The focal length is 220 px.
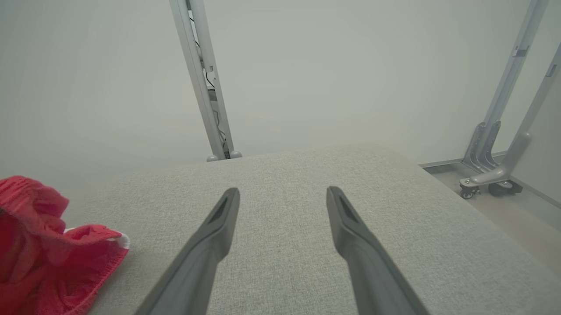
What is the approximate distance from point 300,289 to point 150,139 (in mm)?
650

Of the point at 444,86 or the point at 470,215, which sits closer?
the point at 470,215

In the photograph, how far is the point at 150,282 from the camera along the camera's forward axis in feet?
0.65

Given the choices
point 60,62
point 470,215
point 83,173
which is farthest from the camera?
point 83,173

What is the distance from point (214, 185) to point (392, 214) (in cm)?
24.9

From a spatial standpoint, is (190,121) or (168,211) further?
(190,121)

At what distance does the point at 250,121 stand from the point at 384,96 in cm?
43.4

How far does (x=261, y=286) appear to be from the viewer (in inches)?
7.54

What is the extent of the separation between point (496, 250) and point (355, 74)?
57.1 centimetres

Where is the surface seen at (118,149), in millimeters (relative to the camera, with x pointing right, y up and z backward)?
(-486, 75, -645)

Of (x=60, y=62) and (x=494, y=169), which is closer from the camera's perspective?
(x=60, y=62)

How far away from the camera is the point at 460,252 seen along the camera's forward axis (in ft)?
0.68

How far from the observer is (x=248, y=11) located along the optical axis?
20.85 inches

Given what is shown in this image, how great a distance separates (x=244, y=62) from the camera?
590mm

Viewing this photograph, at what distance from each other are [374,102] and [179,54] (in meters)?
0.58

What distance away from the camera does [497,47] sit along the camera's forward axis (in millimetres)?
630

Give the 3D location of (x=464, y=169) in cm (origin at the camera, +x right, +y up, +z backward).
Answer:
(75.5, 2.2, -85.9)

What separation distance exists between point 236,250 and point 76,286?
142 millimetres

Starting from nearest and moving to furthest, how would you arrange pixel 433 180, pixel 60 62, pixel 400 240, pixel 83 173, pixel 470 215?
pixel 400 240 → pixel 470 215 → pixel 433 180 → pixel 60 62 → pixel 83 173

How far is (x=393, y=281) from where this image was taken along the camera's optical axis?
0.06 metres

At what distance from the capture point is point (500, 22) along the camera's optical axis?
0.59 meters

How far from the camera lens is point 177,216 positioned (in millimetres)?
272

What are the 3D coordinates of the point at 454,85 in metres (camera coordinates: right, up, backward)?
(0.571, 0.292, -0.684)
